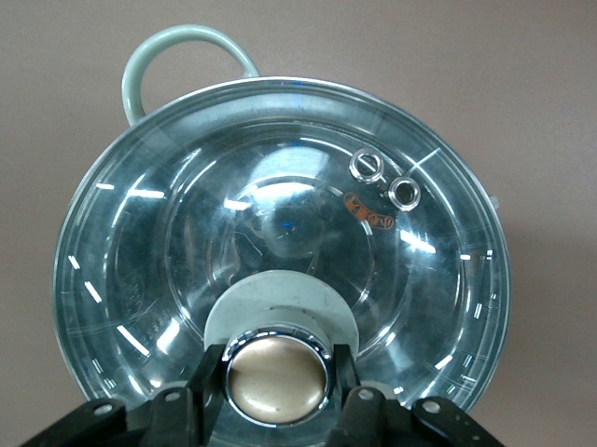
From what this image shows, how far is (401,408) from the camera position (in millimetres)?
116

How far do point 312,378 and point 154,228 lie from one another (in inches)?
5.29

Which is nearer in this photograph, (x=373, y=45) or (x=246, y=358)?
(x=246, y=358)

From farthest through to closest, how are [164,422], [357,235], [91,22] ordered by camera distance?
1. [91,22]
2. [357,235]
3. [164,422]

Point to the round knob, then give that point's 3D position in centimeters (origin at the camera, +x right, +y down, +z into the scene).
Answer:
[278,384], at (-0.9, 6.0, 13.8)

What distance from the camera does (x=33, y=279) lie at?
0.327 m

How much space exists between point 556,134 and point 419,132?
203 mm

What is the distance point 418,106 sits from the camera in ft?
0.983

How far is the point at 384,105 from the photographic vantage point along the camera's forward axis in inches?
6.93

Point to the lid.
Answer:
(280, 241)

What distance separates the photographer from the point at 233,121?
185mm

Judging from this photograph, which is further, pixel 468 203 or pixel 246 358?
pixel 468 203

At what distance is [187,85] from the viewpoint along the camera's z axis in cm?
29.3

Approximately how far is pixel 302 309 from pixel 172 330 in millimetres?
109

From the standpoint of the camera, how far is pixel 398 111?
0.176 meters

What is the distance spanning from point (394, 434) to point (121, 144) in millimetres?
168

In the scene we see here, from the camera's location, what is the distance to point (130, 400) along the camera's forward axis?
0.209 m

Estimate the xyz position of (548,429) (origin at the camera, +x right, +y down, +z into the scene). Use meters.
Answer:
(0.254, 0.208, 0.368)

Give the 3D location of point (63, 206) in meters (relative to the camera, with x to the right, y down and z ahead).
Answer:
(-0.208, -0.019, 0.314)
